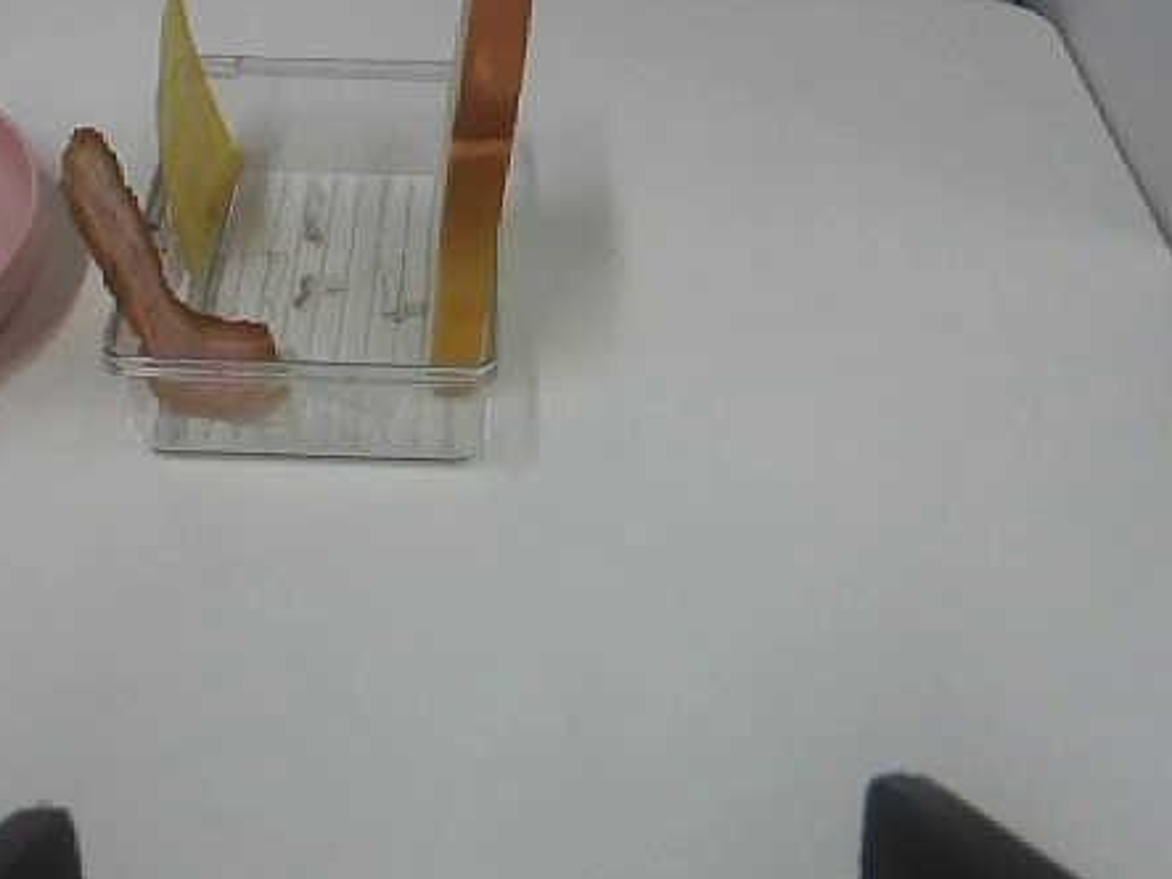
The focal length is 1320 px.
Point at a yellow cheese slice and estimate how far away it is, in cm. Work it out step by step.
Location: (199, 149)
Opposite edges: (191, 31), (211, 266)
Apparent size = √((211 − 191)² + (266 − 31)²) = 236 px
Real size ≈ 9.1 cm
Distance from the camera = focal length × real size / apparent size = 1320 × 9.1 / 236 = 50.9 cm
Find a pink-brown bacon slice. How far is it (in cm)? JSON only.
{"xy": [112, 223], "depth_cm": 44.1}
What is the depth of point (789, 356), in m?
0.51
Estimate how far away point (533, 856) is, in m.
0.38
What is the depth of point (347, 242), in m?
0.55
